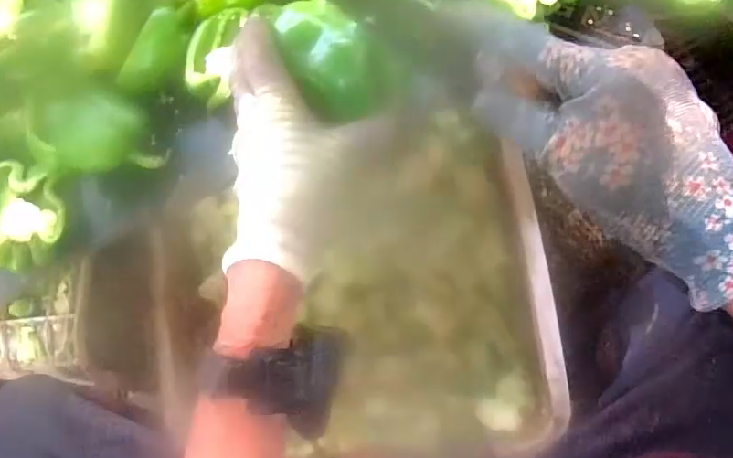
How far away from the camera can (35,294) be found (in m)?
0.48

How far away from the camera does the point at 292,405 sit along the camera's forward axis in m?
0.29

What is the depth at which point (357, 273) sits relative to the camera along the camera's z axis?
1.829 feet

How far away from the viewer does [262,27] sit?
0.35 meters

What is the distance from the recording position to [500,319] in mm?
566

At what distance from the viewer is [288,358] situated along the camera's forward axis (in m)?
0.30

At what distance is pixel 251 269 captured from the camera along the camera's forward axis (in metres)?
0.30

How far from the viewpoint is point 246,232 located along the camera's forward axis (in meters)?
0.31

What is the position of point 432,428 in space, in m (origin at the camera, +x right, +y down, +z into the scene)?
(0.061, 0.184, 0.496)

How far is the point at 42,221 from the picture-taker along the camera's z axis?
422 mm
